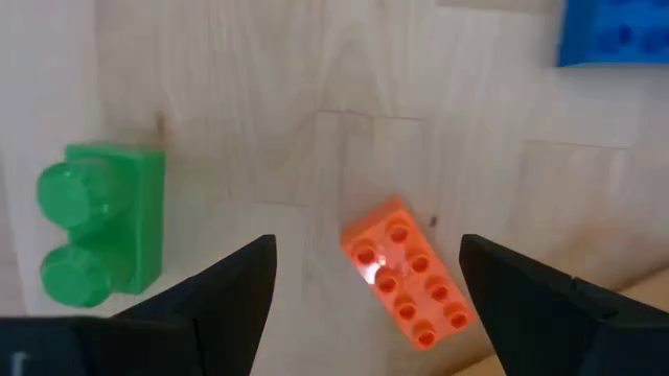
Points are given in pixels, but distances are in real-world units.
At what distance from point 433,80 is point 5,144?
7.42 inches

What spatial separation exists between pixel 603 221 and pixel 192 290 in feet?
0.594

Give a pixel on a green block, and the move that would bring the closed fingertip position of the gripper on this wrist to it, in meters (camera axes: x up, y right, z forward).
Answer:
(99, 230), offset (0.003, -0.102, 0.020)

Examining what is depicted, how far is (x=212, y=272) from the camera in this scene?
0.250 feet

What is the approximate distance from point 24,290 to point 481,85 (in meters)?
0.235

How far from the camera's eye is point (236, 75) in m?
0.142

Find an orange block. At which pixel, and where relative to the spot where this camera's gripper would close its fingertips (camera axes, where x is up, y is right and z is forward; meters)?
(406,286), offset (-0.022, 0.018, 0.030)

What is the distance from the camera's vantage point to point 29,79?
14.1cm

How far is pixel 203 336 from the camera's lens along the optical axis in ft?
0.198

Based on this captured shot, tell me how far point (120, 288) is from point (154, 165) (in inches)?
2.07

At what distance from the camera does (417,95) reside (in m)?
0.145

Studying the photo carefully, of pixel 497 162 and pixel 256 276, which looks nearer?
pixel 256 276

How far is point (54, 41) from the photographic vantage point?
0.138 meters

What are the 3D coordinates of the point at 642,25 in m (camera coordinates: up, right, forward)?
(0.059, 0.110, 0.121)

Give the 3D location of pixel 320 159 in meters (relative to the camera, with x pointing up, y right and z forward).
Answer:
(0.013, -0.007, 0.151)

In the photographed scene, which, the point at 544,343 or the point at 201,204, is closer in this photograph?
the point at 544,343

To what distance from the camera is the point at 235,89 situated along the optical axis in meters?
0.143

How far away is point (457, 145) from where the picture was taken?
150 mm

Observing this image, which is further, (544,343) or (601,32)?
(601,32)
